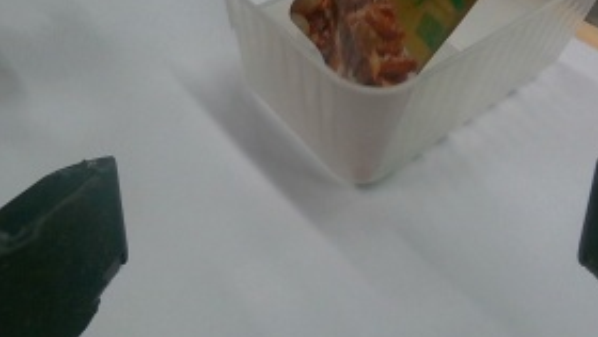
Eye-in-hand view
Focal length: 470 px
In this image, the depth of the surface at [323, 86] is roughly twenty-two centimetres.
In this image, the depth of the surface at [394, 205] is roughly twenty-eight centimetres.
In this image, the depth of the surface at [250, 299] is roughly twenty-four centimetres.
